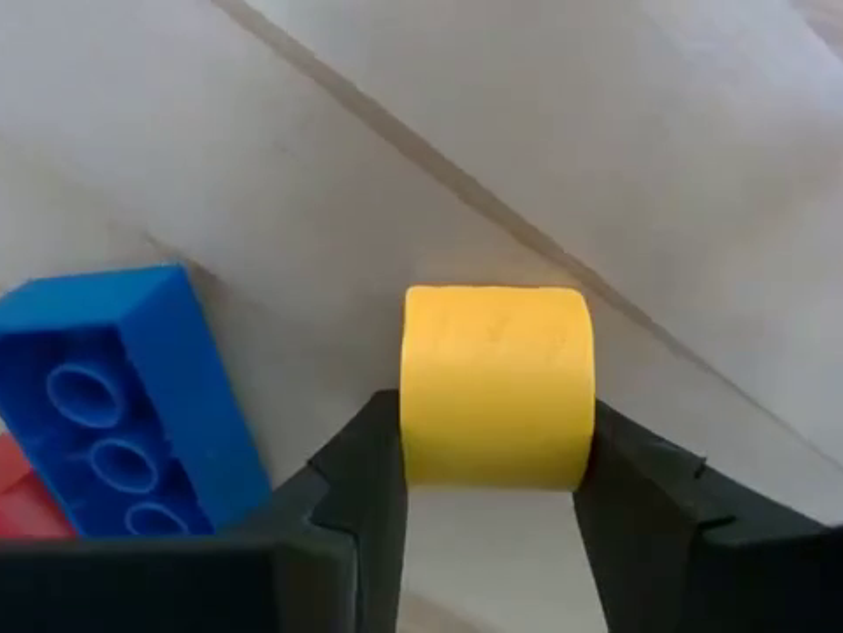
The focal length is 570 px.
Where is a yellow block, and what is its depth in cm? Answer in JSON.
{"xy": [499, 341], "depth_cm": 8.7}
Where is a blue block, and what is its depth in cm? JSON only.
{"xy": [88, 354], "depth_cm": 8.8}
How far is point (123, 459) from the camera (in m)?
0.10
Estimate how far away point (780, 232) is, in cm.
8.6
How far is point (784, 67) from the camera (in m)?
0.07
